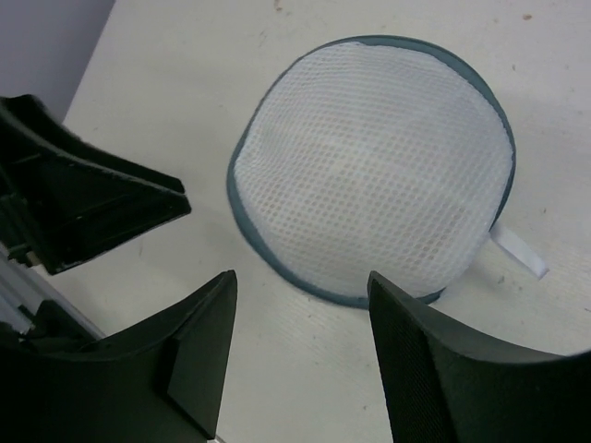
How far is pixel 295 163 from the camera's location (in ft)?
0.667

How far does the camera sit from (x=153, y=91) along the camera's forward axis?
48.7cm

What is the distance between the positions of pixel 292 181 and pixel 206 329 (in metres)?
0.116

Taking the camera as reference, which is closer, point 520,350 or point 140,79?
point 520,350

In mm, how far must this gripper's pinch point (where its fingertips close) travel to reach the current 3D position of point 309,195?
61

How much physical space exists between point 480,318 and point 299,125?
0.217 m

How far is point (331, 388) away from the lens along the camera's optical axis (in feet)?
1.099

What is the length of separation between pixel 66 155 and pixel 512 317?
328 millimetres

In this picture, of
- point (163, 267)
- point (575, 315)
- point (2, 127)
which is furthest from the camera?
point (163, 267)

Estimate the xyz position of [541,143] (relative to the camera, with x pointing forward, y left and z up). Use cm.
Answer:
(29.6, -19.7, 6.9)

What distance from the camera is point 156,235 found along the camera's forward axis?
1.465ft

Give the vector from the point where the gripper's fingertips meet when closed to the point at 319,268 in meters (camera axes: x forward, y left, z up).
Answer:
(0.053, -0.010, -0.005)

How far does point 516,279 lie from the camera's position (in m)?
0.289

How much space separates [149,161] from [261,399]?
0.322 m

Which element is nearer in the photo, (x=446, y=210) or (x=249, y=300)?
(x=446, y=210)

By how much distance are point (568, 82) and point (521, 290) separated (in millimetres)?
175

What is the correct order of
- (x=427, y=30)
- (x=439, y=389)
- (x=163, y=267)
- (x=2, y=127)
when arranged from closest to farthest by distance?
(x=439, y=389) < (x=2, y=127) < (x=427, y=30) < (x=163, y=267)

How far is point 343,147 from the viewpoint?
0.192 meters

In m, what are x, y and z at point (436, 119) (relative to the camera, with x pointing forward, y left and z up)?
(0.183, -0.067, 0.055)

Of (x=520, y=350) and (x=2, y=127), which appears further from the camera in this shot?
(x=2, y=127)

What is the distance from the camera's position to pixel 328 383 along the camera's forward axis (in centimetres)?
33.6

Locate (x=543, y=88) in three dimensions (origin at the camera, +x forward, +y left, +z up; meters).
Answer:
(0.302, -0.202, 0.117)

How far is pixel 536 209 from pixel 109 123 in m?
0.533

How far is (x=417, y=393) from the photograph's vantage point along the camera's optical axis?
0.275 feet

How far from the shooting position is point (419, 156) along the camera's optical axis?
0.594ft

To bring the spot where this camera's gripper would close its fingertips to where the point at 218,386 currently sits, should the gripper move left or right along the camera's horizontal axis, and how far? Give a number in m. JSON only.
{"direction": "left", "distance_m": 0.026}

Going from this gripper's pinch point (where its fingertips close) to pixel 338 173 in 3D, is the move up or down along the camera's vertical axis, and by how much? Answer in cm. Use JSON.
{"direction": "up", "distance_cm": 4.6}
